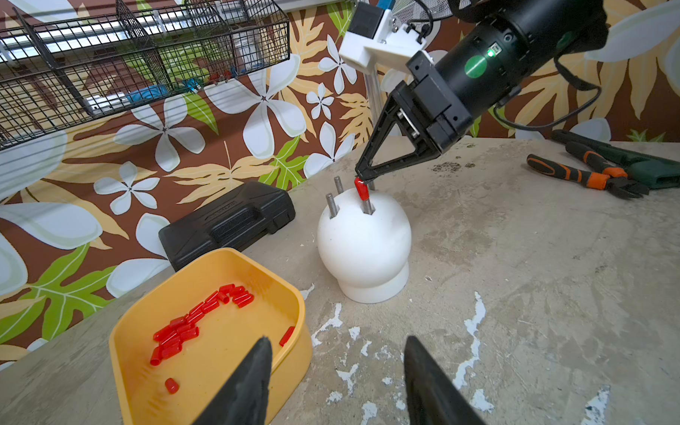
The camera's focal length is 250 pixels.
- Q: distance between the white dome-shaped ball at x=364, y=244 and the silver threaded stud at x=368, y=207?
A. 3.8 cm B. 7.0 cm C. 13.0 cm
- A
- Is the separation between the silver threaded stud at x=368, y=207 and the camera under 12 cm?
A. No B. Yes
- A
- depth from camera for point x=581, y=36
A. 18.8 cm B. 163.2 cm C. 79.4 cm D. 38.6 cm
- A
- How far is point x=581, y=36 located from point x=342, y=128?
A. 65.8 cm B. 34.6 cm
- A
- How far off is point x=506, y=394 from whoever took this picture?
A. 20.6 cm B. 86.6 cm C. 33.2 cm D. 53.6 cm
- A
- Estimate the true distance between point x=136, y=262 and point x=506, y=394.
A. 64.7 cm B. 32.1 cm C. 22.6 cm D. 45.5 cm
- A
